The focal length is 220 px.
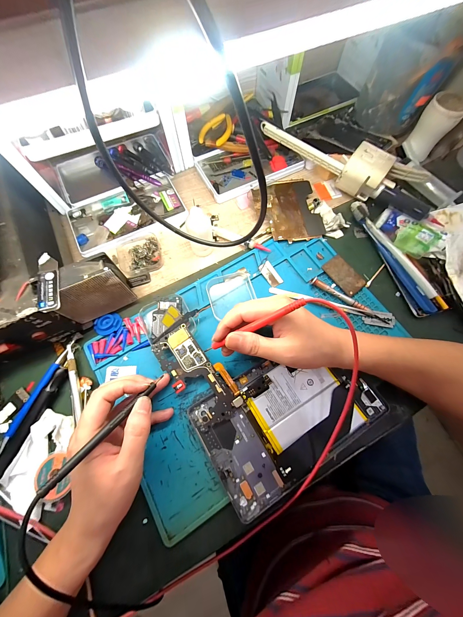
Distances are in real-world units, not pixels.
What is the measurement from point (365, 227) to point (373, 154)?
0.11 m

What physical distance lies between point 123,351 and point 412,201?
18.91 inches

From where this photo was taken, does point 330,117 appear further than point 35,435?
Yes

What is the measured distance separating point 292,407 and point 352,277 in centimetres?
20.4

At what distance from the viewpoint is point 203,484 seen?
24.3 cm

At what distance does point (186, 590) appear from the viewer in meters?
0.80

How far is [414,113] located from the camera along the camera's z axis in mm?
375

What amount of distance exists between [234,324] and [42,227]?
0.32 meters

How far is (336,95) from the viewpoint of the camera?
1.499 ft

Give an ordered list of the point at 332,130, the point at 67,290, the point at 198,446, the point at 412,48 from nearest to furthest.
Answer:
the point at 67,290
the point at 198,446
the point at 412,48
the point at 332,130

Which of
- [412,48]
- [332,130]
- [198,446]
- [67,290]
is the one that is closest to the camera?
[67,290]

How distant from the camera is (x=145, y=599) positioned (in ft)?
0.70

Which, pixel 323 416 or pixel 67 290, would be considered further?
pixel 323 416

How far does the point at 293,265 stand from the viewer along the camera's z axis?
333 millimetres

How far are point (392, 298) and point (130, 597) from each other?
1.496 ft

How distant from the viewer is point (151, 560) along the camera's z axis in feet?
0.74

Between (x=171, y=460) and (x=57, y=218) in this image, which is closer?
(x=171, y=460)

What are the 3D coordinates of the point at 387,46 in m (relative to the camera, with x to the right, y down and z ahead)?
(0.240, -0.403, 0.337)

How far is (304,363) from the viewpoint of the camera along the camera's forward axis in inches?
8.32

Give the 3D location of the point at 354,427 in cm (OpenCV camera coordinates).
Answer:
(14.2, 13.8, 25.3)

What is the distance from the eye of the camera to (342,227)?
1.150 feet

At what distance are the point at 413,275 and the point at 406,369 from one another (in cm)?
15.7

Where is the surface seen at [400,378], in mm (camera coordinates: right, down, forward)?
(185, 77, 239)
